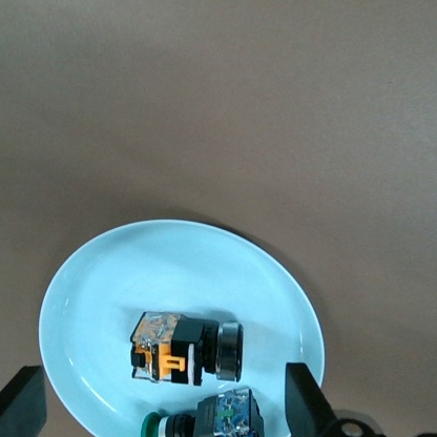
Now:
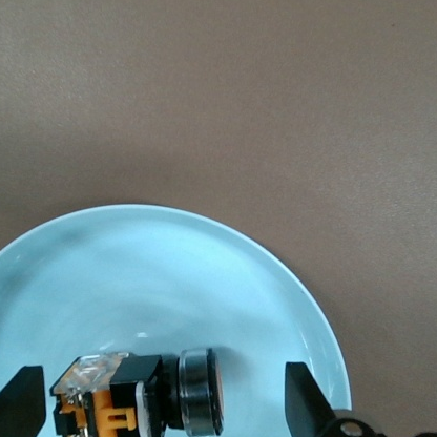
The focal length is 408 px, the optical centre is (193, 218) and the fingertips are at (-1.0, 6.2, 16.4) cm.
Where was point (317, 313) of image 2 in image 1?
[309, 308]
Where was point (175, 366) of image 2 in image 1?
[215, 333]
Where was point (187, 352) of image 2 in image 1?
[224, 323]
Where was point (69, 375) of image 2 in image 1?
[141, 328]
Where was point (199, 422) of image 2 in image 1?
[226, 372]
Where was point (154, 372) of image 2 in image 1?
[201, 337]
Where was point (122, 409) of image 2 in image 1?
[177, 357]
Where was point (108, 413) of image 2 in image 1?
[167, 358]
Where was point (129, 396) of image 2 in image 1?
[183, 351]
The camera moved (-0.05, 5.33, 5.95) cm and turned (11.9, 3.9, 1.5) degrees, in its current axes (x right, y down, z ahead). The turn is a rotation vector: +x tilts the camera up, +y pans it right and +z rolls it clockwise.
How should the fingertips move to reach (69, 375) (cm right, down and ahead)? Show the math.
Same point in image 1: (141, 328)
Lens distortion: small
Corrected for the turn = (141, 328) rotated by (-11.9, -3.9, -1.5) degrees = (111, 430)
Shift in y = 430 - 375 = 55 px
Pixels from centre = 430 - 218 = 212 px
Depth = (focal length × move down - pixels from centre × move ahead) / shift = (408 × 5.33 - 212 × 5.95) / 55 = (2174.64 - 1261.4) / 55 = 913.24 / 55 = 16.6 cm
Right of the camera = (x - centre x) × depth / focal length = (69 - 193) × 16.6 / 408 = -5.0 cm
Down from the camera = (y - centre y) × depth / focal length = (375 - 218) × 16.6 / 408 = 6.4 cm
Offset = (right, down, depth) - fingertips = (-5.0, 6.4, 16.6) - (-1.0, 6.2, 16.4) = (-4.0, 0.2, 0.2) cm
Between the fingers? maybe
